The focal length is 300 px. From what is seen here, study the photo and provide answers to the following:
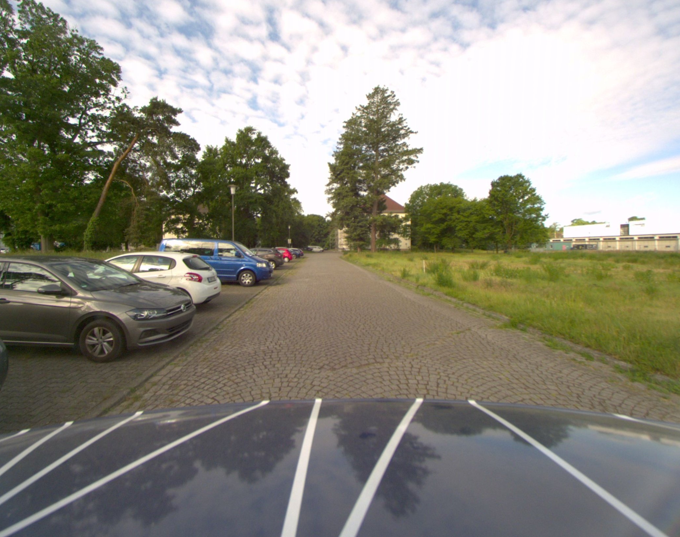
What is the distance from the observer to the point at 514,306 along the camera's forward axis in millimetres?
7720

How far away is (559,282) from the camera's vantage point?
12.4 meters

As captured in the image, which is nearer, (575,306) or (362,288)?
(575,306)

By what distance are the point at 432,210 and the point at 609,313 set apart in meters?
53.8

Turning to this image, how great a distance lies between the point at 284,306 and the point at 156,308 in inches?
174

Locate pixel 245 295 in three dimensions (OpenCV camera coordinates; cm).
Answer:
(-341, 97, 1060)

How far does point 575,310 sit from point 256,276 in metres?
9.94

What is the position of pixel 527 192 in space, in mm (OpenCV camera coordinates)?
(24581, -10041, 40528)

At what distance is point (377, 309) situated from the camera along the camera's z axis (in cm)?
810

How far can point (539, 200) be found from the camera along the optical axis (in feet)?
131

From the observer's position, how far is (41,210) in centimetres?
2924

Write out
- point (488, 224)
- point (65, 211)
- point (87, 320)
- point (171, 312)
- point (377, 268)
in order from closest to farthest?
point (87, 320) < point (171, 312) < point (377, 268) < point (65, 211) < point (488, 224)

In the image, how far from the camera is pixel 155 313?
14.2 feet

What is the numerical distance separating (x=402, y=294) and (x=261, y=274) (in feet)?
18.5

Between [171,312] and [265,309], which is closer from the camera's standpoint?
[171,312]

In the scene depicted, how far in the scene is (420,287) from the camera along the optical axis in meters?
12.0

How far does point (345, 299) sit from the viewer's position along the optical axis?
9542mm

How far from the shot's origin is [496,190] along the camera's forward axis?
4189 cm

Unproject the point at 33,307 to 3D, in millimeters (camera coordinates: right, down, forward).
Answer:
(-4076, 526, 3735)

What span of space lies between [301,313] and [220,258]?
6.47 metres

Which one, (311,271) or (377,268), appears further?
(377,268)

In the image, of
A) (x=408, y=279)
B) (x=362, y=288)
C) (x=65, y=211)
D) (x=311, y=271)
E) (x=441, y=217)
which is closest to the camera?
(x=362, y=288)

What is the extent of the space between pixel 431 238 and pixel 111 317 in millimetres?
58693
